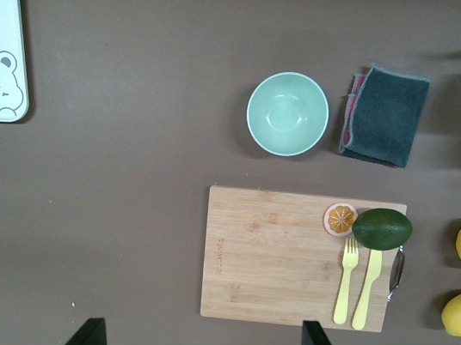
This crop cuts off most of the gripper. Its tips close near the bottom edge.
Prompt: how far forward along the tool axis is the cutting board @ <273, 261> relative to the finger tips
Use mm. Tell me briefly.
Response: Roughly 400 millimeters ahead of the tips.

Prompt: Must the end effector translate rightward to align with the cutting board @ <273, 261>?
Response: yes

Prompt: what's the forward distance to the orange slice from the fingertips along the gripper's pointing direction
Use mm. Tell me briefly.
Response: 385 millimeters ahead.

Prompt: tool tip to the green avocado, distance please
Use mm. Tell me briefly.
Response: About 410 millimeters straight-line.

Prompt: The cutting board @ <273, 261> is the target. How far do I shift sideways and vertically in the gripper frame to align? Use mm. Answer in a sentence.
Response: The gripper should go 91 millimeters to the right and 80 millimeters down.

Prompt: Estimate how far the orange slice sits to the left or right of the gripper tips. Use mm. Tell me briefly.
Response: 196 millimeters to the right.

